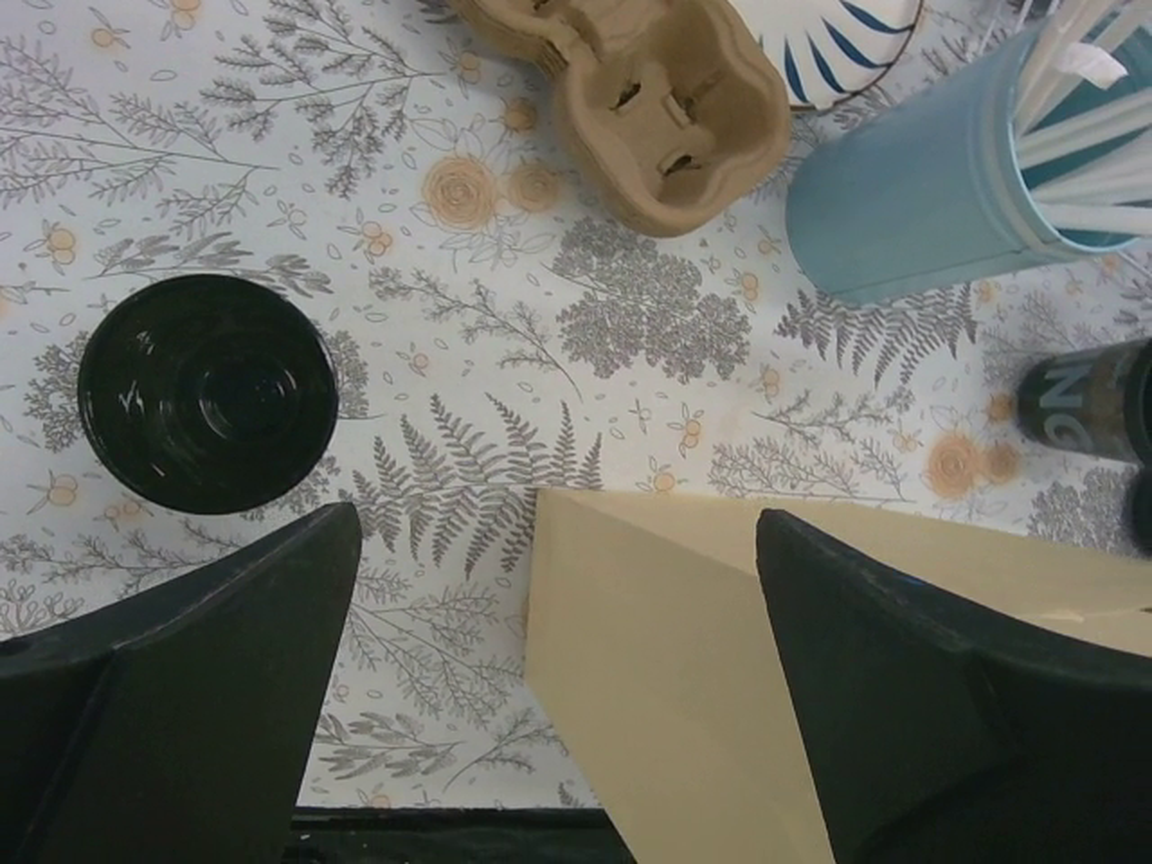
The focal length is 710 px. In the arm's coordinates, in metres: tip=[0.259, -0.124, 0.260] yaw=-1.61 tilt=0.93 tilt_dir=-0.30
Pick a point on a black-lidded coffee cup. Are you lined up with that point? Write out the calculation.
Black-lidded coffee cup: at (1086, 400)
Spot straight below the gripper: (418, 474)
Offset right in the image ≈ 0.396 m
Offset up in the image ≈ 0.044 m
Image right, in the arm's axes = (cos(yaw), sin(yaw)) = (cos(-1.61), sin(-1.61)) = (-0.039, -0.999)
Image up, in the arm's axes = (-sin(yaw), cos(yaw)) = (0.999, -0.039)
Move = offset right × image right + offset up × image up = 0.396 × (-0.039, -0.999) + 0.044 × (0.999, -0.039) = (0.029, -0.397) m
Target = tip + move = (0.259, -0.124) + (0.029, -0.397) = (0.288, -0.521) m
Distance to move = √(0.029² + (-0.397)²) = 0.398 m
Lined up (within 0.02 m)? 0.398 ≥ 0.02, so no
